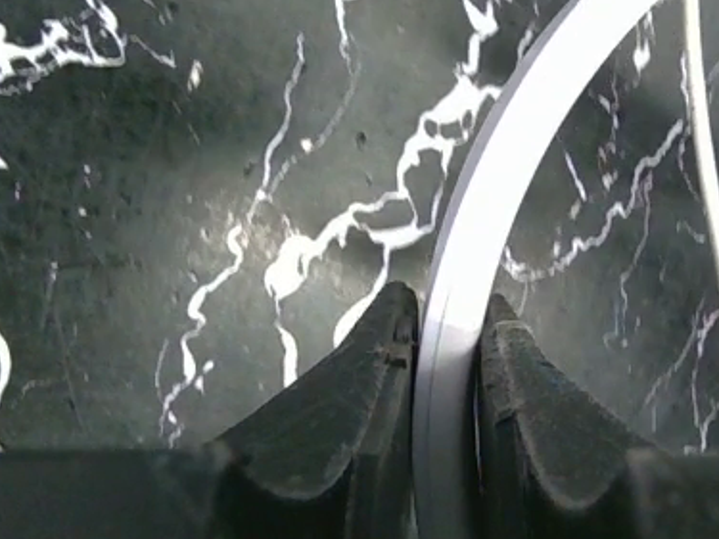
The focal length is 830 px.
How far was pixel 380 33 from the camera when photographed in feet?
0.79

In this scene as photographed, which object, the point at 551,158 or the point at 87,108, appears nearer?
the point at 87,108

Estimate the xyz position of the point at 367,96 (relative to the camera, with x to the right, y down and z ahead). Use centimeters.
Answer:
(0.3, -5.1, 24.6)

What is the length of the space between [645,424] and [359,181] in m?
0.15

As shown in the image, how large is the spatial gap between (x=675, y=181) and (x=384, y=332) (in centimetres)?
19.3

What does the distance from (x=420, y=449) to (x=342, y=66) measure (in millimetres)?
151

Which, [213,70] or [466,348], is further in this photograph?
[213,70]

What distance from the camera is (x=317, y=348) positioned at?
271 mm

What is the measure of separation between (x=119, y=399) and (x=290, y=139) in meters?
0.10

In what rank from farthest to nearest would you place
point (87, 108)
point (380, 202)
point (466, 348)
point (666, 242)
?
point (666, 242), point (380, 202), point (87, 108), point (466, 348)

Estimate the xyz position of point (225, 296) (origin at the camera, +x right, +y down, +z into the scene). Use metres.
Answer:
(-0.040, 0.008, 0.259)

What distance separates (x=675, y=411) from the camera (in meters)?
0.31

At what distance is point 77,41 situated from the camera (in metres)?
0.23

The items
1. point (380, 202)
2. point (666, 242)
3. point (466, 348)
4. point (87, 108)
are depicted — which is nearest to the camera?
point (466, 348)

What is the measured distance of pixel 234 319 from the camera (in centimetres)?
26.2

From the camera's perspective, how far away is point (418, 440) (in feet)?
0.38

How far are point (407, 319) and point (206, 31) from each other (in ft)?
0.45

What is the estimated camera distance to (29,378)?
10.09 inches

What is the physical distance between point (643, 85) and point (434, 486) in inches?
7.44

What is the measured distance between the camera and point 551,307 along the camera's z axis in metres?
0.28

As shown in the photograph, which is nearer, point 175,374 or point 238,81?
point 238,81

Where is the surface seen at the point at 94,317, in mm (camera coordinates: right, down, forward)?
(-76, 13, 253)

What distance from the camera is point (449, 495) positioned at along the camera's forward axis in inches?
4.62
